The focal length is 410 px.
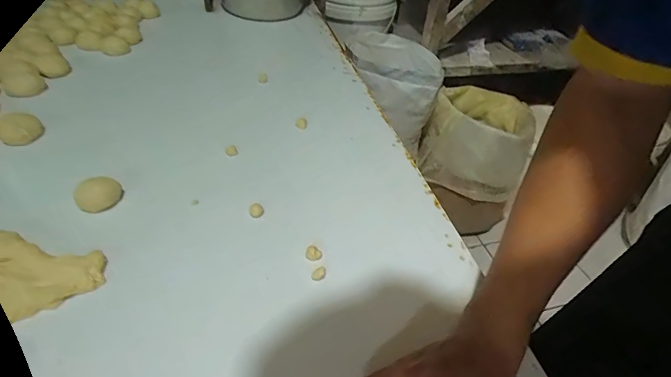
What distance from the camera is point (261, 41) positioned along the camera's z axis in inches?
43.60

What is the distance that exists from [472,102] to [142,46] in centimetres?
114.8

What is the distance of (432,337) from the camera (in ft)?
1.35

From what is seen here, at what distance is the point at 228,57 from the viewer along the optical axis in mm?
1078

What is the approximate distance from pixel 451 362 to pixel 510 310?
0.07m

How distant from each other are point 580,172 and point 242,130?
810 mm

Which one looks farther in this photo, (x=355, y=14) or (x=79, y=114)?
(x=355, y=14)

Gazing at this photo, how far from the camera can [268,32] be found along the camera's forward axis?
1.09 m

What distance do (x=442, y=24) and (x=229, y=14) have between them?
2.335 ft

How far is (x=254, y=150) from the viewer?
1.06m

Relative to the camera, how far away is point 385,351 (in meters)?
0.40

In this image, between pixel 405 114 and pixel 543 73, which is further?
pixel 543 73

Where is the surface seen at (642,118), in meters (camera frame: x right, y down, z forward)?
(0.256, -0.058, 0.341)

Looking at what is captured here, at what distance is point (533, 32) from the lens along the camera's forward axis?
163.0cm

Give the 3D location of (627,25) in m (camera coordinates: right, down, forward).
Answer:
(0.190, -0.106, 0.266)

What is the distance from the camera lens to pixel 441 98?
4.461 ft

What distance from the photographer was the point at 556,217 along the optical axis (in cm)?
34.5

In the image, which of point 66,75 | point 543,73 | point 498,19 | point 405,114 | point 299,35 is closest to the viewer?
point 66,75

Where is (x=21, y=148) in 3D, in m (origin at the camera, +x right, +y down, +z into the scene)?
(-0.459, -0.058, 0.598)

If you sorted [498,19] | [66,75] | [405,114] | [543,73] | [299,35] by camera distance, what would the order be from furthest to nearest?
[543,73], [498,19], [405,114], [299,35], [66,75]

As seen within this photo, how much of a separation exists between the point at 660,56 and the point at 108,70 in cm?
94.8

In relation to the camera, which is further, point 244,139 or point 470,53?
point 470,53

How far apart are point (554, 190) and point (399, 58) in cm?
118.8
